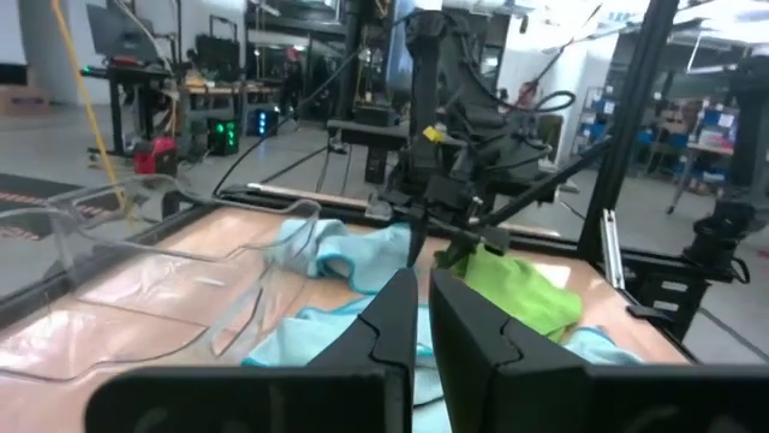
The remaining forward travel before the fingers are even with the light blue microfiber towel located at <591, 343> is 247 millimetres.
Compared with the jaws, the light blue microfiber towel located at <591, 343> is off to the right.
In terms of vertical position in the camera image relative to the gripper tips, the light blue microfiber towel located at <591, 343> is further down.
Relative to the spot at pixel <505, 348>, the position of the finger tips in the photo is higher.
